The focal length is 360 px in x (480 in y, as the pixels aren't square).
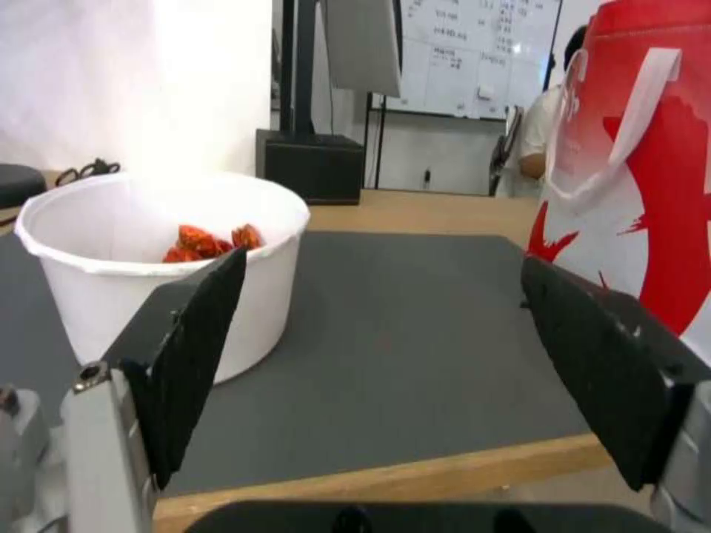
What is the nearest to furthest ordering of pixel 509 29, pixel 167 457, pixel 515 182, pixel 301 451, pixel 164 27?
1. pixel 167 457
2. pixel 301 451
3. pixel 164 27
4. pixel 515 182
5. pixel 509 29

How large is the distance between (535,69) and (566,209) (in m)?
3.268

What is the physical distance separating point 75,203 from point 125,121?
19.17 inches

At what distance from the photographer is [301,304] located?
15.98 inches

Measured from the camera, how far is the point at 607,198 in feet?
1.412

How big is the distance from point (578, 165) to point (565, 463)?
300 millimetres

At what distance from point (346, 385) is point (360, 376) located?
0.055 ft

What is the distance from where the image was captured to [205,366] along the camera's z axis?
0.100 meters

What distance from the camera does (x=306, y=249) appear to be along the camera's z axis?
0.536 meters

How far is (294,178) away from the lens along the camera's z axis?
69.8 cm

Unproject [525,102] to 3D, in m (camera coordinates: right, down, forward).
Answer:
(1.545, -1.133, 3.266)

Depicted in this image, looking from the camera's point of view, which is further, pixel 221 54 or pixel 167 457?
pixel 221 54

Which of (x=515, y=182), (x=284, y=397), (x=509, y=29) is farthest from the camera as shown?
(x=509, y=29)

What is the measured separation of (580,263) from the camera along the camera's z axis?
1.610 feet

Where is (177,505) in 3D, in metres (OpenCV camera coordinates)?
(-0.112, 0.111, 0.218)

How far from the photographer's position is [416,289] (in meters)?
0.468

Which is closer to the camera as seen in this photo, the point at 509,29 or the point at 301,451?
the point at 301,451

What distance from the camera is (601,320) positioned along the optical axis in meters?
0.089

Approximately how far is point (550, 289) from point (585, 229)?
0.440 metres

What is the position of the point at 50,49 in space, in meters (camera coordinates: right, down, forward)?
(-0.587, -0.312, 0.672)

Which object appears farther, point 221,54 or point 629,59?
point 221,54

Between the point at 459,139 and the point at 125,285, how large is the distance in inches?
136.86

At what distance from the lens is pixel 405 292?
0.461 metres
